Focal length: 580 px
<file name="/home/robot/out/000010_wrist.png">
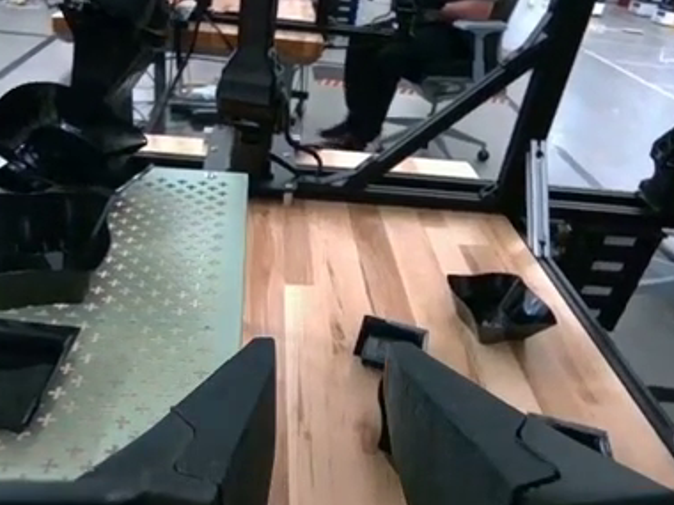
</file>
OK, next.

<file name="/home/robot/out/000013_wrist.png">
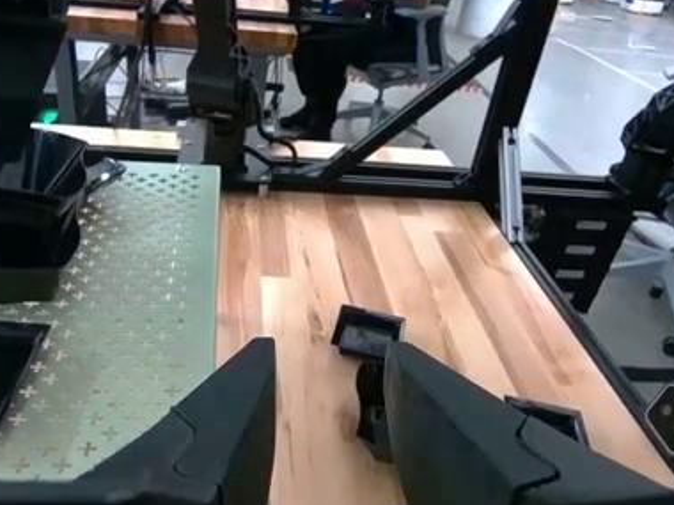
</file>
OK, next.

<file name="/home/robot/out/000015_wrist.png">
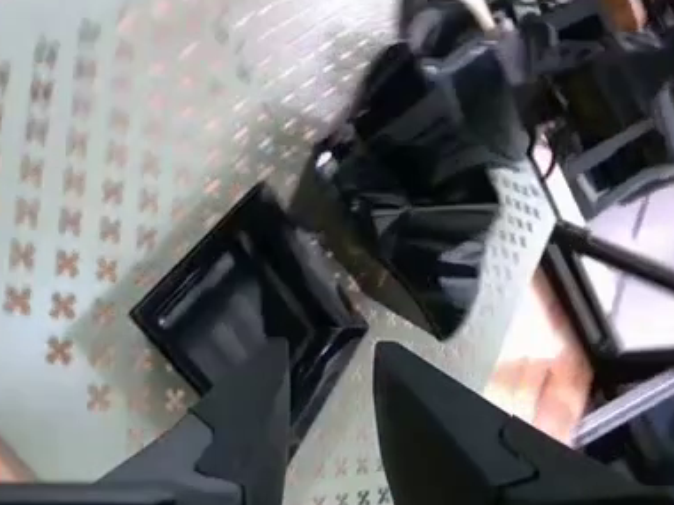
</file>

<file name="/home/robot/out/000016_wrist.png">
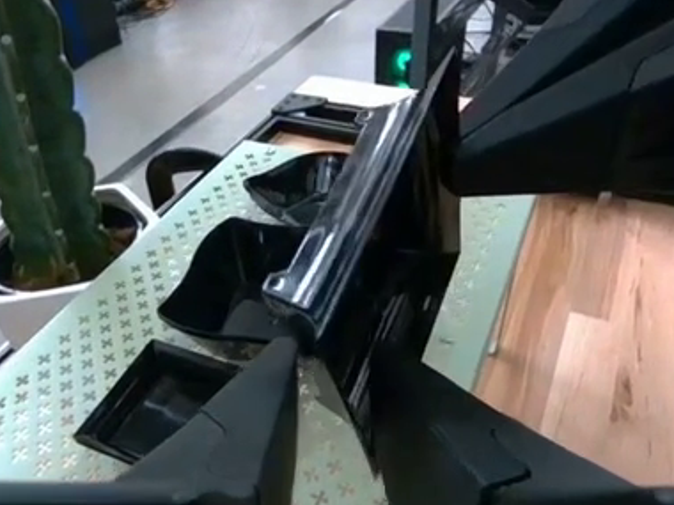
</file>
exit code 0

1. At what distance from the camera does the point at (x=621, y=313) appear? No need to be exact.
52 cm
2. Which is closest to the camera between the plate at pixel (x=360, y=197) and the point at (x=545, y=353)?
the plate at pixel (x=360, y=197)
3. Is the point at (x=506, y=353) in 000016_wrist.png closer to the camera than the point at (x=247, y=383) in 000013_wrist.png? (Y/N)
N
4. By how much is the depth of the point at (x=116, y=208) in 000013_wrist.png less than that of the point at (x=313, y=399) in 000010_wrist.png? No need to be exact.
8 cm
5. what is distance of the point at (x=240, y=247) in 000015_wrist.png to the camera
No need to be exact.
17 cm
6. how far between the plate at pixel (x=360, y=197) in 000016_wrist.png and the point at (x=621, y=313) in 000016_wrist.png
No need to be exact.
49 cm
